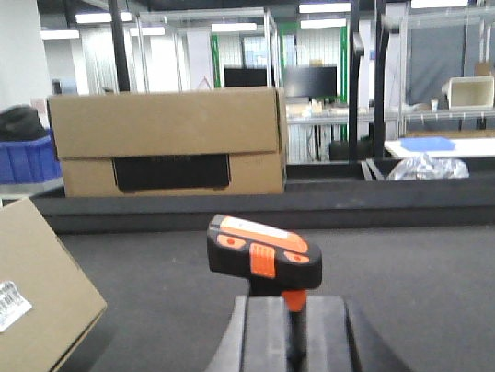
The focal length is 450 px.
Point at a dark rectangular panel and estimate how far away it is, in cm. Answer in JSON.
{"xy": [172, 172], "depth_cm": 99.9}
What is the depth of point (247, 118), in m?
0.964
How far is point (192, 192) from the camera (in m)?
1.008
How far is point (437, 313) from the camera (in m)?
0.595
